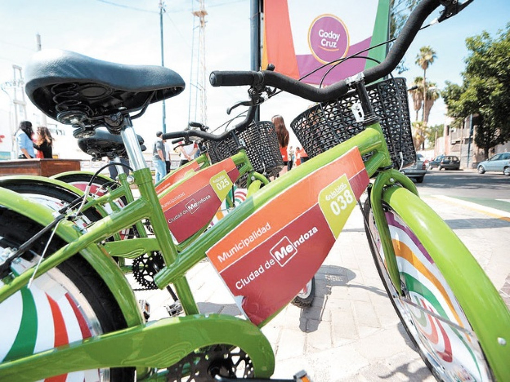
Q: Okay, the black woven front basket at pixel 346,125 versus the spot at 4,213: which one's closer to the camera? Reply in plain English.
A: I'd say the spot at 4,213.
Q: Would you say the spot at 295,249 or the spot at 475,303 is farther from the camera? Reply in plain English.
A: That would be the spot at 295,249.
Q: Depth of the black handlebar grip at pixel 235,78 from the viewer? A rough figure will do. Reply in plain English.
A: The camera is 64cm from the black handlebar grip at pixel 235,78.
Q: From where this photo was taken, how far away is the spot at 321,243? A rough figure will do. Reply in plain English.
A: It's roughly 70cm from the lens.
Q: Tell me how far it is between the black woven front basket at pixel 346,125 and the black handlebar grip at pixel 235,78. A rough figure will do. Reply in plain English.
A: approx 30cm
